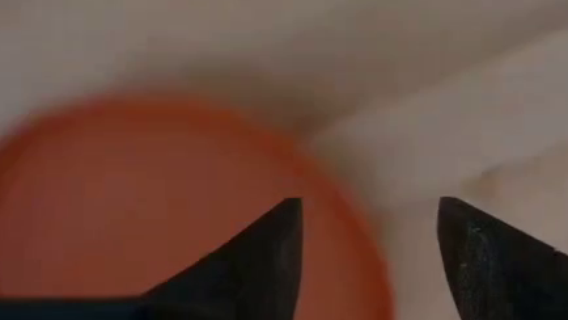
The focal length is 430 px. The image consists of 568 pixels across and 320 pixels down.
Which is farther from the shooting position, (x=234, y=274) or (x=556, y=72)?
(x=556, y=72)

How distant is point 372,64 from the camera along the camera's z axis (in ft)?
0.531

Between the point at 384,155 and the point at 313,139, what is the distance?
31 mm

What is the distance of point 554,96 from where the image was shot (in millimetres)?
155

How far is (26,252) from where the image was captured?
216 mm

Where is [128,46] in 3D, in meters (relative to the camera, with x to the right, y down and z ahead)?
(-0.060, -0.045, 0.174)

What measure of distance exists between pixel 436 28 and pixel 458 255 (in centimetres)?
9.8

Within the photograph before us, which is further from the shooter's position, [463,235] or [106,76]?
[106,76]

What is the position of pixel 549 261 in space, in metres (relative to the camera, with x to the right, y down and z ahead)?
(0.044, 0.017, 0.065)

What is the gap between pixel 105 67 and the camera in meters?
0.179

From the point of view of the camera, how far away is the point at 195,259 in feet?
0.684

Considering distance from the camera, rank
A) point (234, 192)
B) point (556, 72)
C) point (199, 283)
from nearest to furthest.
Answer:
point (199, 283) < point (556, 72) < point (234, 192)

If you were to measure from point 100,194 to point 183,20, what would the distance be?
89 mm

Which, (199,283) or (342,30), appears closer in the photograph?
(199,283)

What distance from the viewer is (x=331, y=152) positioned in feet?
0.590

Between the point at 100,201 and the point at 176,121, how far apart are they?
55 millimetres

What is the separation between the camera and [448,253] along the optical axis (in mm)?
94

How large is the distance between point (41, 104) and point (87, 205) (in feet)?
0.158

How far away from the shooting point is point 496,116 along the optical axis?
0.162m

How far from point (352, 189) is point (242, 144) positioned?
5.1cm

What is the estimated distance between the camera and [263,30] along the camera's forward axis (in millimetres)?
163

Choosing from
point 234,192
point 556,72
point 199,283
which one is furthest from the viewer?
point 234,192

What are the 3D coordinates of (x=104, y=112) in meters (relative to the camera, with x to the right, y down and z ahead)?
(-0.074, -0.020, 0.185)
